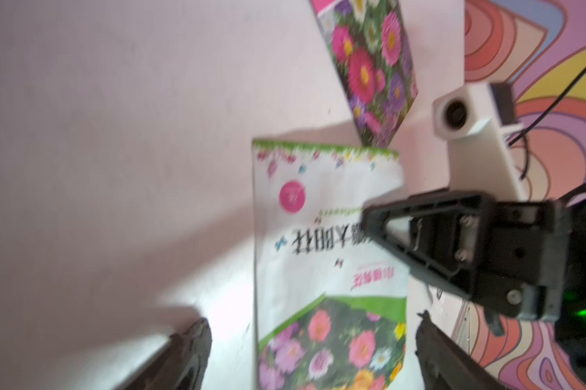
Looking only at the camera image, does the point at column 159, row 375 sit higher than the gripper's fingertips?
No.
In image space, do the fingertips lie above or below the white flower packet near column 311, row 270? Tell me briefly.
In the shot, the fingertips are below the white flower packet near column 311, row 270.
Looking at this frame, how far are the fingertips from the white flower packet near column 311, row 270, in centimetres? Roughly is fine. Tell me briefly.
4 centimeters, roughly.
